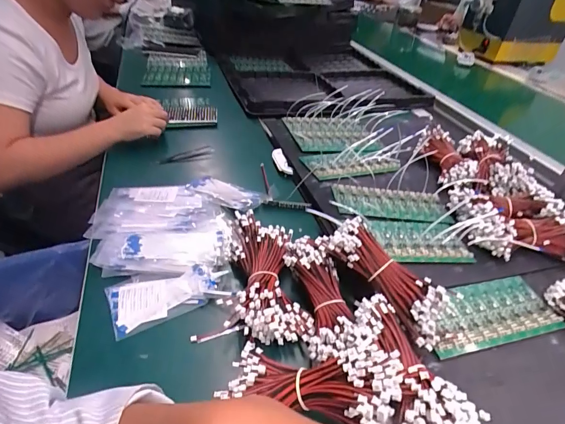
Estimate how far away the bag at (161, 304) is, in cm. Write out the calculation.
Edge pixels: (111, 317), (216, 274)
True size: about 14.6 cm
Apparent size = sqrt((216 - 111)^2 + (317 - 274)^2) = 113 px
Focal length: about 360 px
Distance from the camera = focal length * true size / apparent size = 360 * 14.6 / 113 = 46.5 cm
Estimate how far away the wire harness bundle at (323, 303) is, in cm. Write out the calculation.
Edge pixels: (306, 236), (337, 350)
True size: about 14.1 cm
Apparent size = sqrt((337 - 306)^2 + (350 - 236)^2) = 118 px
Distance from the camera = focal length * true size / apparent size = 360 * 14.1 / 118 = 43.0 cm
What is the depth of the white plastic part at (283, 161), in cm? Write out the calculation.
Edge pixels: (274, 148), (289, 175)
True size: about 6.1 cm
Apparent size = sqrt((289 - 274)^2 + (175 - 148)^2) = 31 px
Distance from the camera = focal length * true size / apparent size = 360 * 6.1 / 31 = 70.8 cm
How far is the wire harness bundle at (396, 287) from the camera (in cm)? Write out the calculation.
Edge pixels: (336, 230), (439, 340)
True size: about 17.9 cm
Apparent size = sqrt((439 - 336)^2 + (340 - 230)^2) = 151 px
Distance from the camera = focal length * true size / apparent size = 360 * 17.9 / 151 = 42.7 cm
